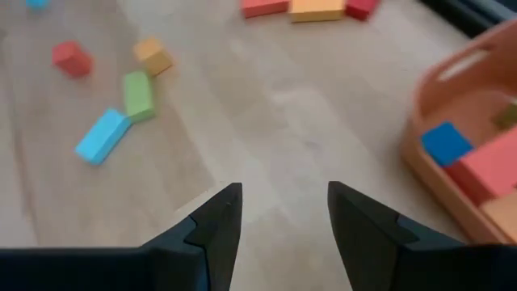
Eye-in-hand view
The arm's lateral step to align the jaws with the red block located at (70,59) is 24 centimetres left.
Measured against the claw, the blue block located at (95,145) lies left.
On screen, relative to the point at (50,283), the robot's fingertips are higher.
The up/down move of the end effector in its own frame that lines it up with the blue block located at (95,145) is 4 centimetres down.
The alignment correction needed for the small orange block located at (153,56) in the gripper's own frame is 13 centimetres left and 5 centimetres up.
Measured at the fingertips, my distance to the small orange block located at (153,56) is 26 centimetres.
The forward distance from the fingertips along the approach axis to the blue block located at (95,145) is 17 centimetres.
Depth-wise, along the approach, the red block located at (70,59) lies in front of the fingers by 24 centimetres.
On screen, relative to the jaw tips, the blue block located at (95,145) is higher.
